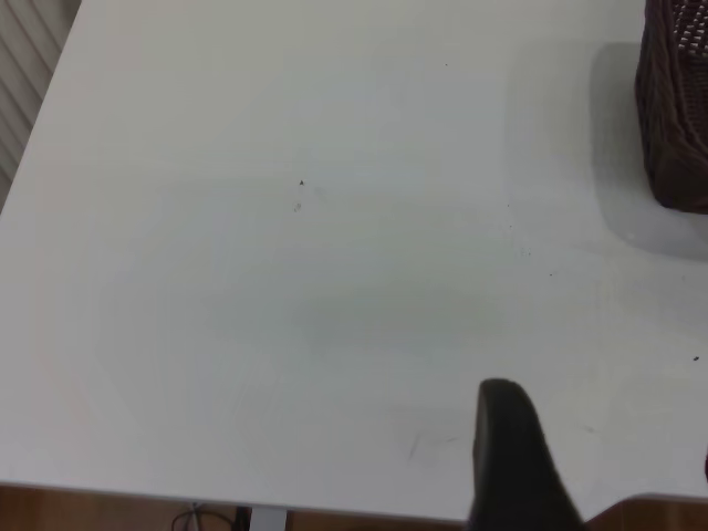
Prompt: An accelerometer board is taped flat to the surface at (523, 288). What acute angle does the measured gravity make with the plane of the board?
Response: 90°.

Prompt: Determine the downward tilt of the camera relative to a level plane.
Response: 62°.

